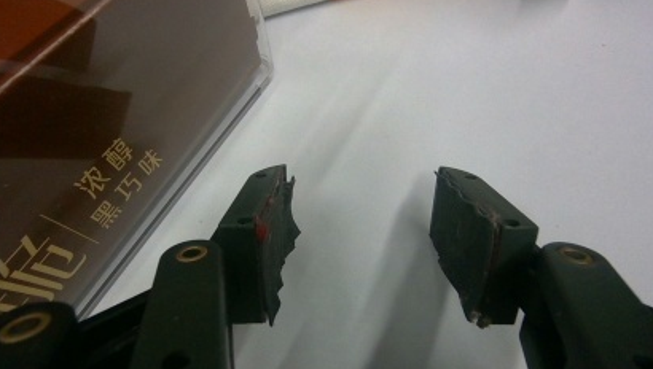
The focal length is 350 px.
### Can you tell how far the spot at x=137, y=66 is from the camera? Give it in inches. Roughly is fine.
Its depth is about 3 in.

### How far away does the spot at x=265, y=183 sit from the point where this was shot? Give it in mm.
Roughly 84 mm from the viewpoint.

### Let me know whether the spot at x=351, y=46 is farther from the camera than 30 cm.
No.

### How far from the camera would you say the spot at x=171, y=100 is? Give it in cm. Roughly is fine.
The depth is 10 cm.

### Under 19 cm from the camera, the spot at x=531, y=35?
Yes.

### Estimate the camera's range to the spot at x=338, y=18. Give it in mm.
Close to 154 mm.

